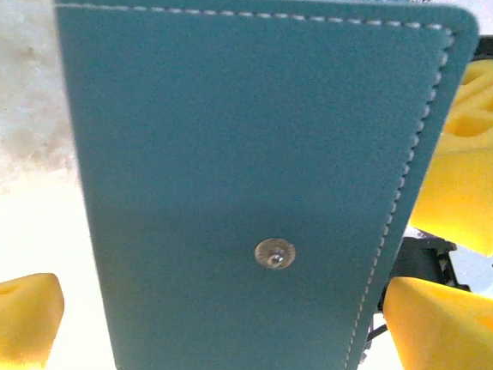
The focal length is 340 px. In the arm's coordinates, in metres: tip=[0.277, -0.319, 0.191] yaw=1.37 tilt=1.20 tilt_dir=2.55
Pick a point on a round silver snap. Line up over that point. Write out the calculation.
Round silver snap: pixel (274, 253)
Going straight down, the gripper lands at: (223, 293)
Gap right in the image ≈ -0.006 m, ignoring height (the point only appears right of the landing spot because of the viewpoint)
Gap up in the image ≈ 0.005 m
Image right, in the arm's axes = (cos(yaw), sin(yaw)) = (cos(1.37), sin(1.37)) = (0.199, 0.980)
Image up, in the arm's axes = (-sin(yaw), cos(yaw)) = (-0.980, 0.199)
Move = gap right · image right + gap up · image up = -0.006 · (0.199, 0.980) + 0.005 · (-0.980, 0.199) = (-0.006, -0.005) m
New position = tip + move = (0.277, -0.319) + (-0.006, -0.005) = (0.271, -0.324) m
Length of the move = √((-0.006)² + (-0.005)²) = 0.008 m
Already lined up (within 0.02 m)? 0.008 < 0.02, so yes
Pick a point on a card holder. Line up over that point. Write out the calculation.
Card holder: pixel (257, 129)
Going straight down, the gripper lands at: (223, 293)
Gap right in the image ≈ -0.029 m, ignoring height (the point only appears right of the landing spot because of the viewpoint)
Gap up in the image ≈ 0.020 m
Image right, in the arm's axes = (cos(yaw), sin(yaw)) = (cos(1.37), sin(1.37)) = (0.199, 0.980)
Image up, in the arm's axes = (-sin(yaw), cos(yaw)) = (-0.980, 0.199)
Move = gap right · image right + gap up · image up = -0.029 · (0.199, 0.980) + 0.020 · (-0.980, 0.199) = (-0.025, -0.024) m
New position = tip + move = (0.277, -0.319) + (-0.025, -0.024) = (0.252, -0.343) m
Length of the move = √((-0.025)² + (-0.024)²) = 0.035 m
Already lined up (within 0.02 m)? 0.035 ≥ 0.02, so no
